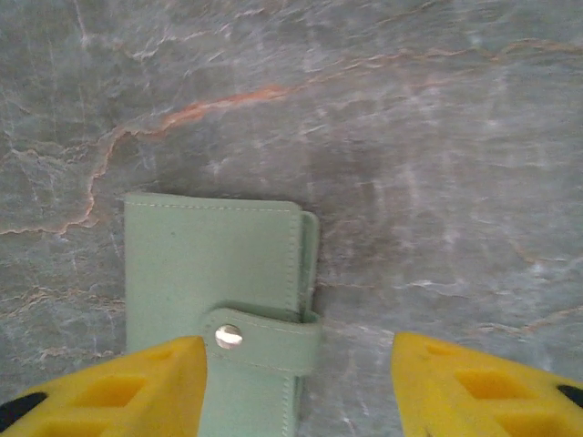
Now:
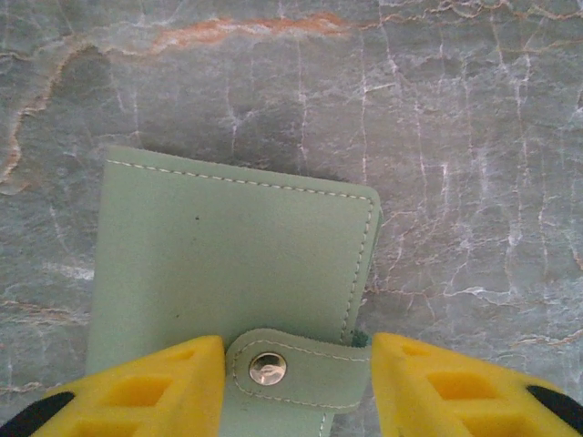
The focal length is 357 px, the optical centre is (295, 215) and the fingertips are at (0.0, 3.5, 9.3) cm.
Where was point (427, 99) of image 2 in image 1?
[353, 132]
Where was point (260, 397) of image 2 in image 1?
[227, 359]
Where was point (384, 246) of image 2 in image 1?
[336, 248]
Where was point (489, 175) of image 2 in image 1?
[418, 185]
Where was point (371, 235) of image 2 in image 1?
[297, 237]
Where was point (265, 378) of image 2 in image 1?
[228, 344]
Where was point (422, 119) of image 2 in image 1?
[351, 148]
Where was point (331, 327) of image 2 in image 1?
[277, 307]
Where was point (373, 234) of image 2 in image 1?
[300, 237]
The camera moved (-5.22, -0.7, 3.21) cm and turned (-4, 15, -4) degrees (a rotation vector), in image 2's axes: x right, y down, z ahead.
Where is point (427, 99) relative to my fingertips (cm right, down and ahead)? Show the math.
Same point in image 1: (353, 132)
Lens distortion: small
Corrected for the turn = (353, 132) rotated by (4, -15, 4) degrees = (266, 107)
Parallax in x = 266 - 427 = -161 px
Pixels from centre = 266 - 295 = -29 px
Depth = (focal length × move right - pixels from centre × move ahead) / parallax = (357 × (-5.22) - (-29) × 3.21) / (-161) = (-1863.54 - (-93.09)) / (-161) = -1770.45 / (-161) = 11.0 cm
Right of the camera = (x - centre x) × depth / focal length = (427 - 295) × 11.0 / 357 = 4.1 cm
Down from the camera = (y - centre y) × depth / focal length = (99 - 215) × 11.0 / 357 = -3.6 cm
Offset = (right, down, depth) - fingertips = (4.1, -3.6, 11.0) - (0.0, 3.5, 9.3) = (4.1, -7.1, 1.7) cm
Would closing now pinch that exact spot? no
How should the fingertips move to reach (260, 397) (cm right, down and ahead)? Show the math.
Same point in image 1: (227, 359)
Lens distortion: small
Corrected for the turn = (227, 359) rotated by (4, -15, 4) degrees = (116, 334)
Parallax in x = 116 - 260 = -144 px
Pixels from centre = 116 - 295 = -179 px
Depth = (focal length × move right - pixels from centre × move ahead) / parallax = (357 × (-5.22) - (-179) × 3.21) / (-144) = (-1863.54 - (-574.59)) / (-144) = -1288.95 / (-144) = 9.0 cm
Right of the camera = (x - centre x) × depth / focal length = (260 - 295) × 9.0 / 357 = -0.9 cm
Down from the camera = (y - centre y) × depth / focal length = (397 - 215) × 9.0 / 357 = 4.6 cm
Offset = (right, down, depth) - fingertips = (-0.9, 4.6, 9.0) - (0.0, 3.5, 9.3) = (-0.9, 1.1, -0.3) cm
Would closing now pinch that exact spot? yes
